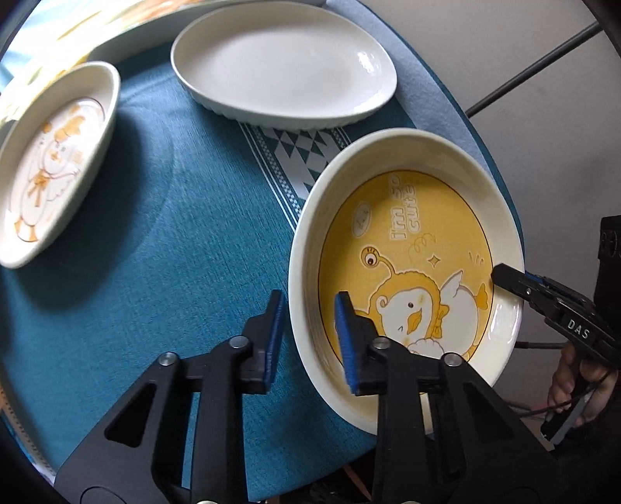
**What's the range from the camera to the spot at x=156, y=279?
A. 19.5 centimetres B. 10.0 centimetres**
B

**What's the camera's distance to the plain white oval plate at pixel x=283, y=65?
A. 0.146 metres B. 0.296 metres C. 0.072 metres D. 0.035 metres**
A

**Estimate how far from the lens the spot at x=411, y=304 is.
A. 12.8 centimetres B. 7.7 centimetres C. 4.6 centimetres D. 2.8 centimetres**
A

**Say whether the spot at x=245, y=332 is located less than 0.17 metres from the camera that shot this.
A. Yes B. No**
A

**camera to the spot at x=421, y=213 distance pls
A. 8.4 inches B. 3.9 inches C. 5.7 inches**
C

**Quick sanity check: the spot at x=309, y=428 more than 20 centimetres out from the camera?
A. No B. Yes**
A

